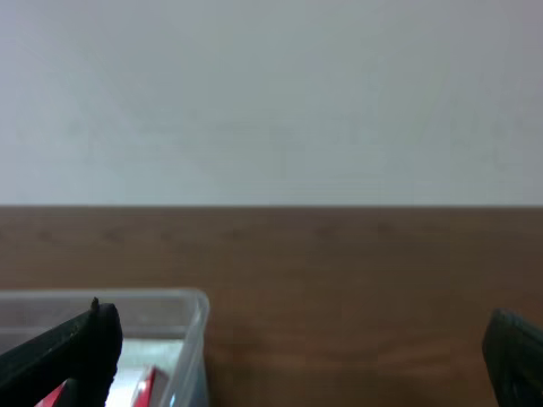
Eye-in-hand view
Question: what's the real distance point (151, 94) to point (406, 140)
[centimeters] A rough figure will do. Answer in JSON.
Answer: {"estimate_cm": 41}

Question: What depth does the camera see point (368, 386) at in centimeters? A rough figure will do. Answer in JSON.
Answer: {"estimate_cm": 30}

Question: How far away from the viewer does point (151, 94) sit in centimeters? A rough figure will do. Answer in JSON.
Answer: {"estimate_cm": 59}

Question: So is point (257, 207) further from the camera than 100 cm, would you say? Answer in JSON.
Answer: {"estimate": false}

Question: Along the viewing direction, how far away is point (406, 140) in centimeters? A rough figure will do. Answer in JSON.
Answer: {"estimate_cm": 56}

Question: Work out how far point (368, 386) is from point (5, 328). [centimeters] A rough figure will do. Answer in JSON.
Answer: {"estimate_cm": 31}

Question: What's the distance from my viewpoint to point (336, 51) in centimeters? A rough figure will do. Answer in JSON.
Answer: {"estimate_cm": 53}

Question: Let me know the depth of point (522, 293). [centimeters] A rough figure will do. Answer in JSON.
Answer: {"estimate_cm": 39}

